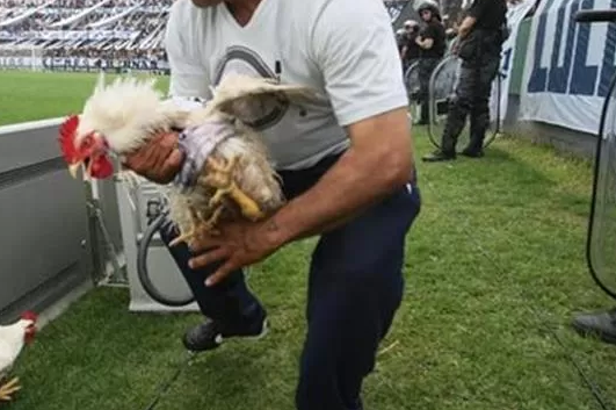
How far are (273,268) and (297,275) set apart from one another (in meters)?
0.13

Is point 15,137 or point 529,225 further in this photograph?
point 529,225

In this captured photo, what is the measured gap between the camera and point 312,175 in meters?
1.43

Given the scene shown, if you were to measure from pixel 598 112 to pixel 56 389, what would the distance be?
3.76 metres

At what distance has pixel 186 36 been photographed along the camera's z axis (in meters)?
1.41

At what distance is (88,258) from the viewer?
2369 millimetres

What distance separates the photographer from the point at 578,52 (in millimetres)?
4515

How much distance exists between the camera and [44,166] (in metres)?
2.02

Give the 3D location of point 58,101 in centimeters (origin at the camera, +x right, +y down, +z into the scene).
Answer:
(-481, -199, 1112)

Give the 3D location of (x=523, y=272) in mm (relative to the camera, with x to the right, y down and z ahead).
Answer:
(850, 263, 2464)

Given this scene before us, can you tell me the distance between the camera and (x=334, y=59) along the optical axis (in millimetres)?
1129

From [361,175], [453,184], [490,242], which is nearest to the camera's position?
[361,175]

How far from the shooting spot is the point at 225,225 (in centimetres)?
115

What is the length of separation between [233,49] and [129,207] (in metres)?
0.99

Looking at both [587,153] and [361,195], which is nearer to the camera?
[361,195]

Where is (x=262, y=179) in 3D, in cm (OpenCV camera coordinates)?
(-8, -5, 111)

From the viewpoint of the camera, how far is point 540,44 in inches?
213

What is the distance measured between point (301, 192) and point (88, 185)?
1256 millimetres

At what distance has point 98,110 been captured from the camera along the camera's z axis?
101 centimetres

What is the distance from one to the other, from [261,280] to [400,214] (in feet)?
4.15

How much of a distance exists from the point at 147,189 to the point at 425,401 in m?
1.10

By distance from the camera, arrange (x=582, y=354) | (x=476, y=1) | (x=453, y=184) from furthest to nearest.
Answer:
1. (x=476, y=1)
2. (x=453, y=184)
3. (x=582, y=354)
